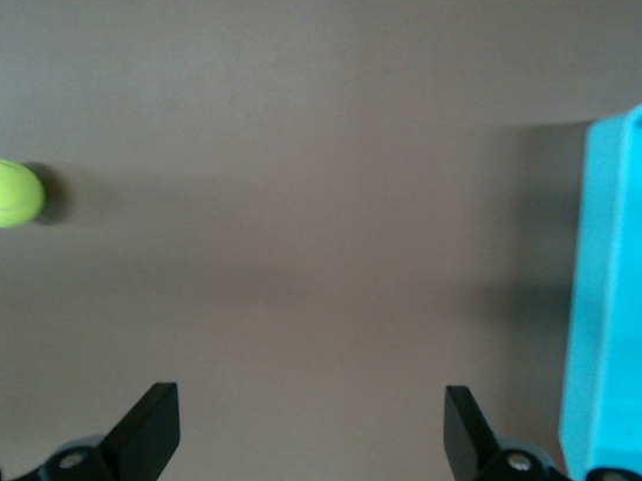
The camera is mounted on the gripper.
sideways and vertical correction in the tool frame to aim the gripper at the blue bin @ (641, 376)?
Go 11.4 inches right and 4.1 inches down.
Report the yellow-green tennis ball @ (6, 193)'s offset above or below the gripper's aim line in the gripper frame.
It's 2.5 inches up in the gripper's frame.
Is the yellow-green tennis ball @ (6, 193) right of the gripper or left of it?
Left, I think.
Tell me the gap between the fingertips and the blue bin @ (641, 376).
My estimate: 15.4 inches.
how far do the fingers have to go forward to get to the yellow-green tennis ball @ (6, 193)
About 10.7 inches.
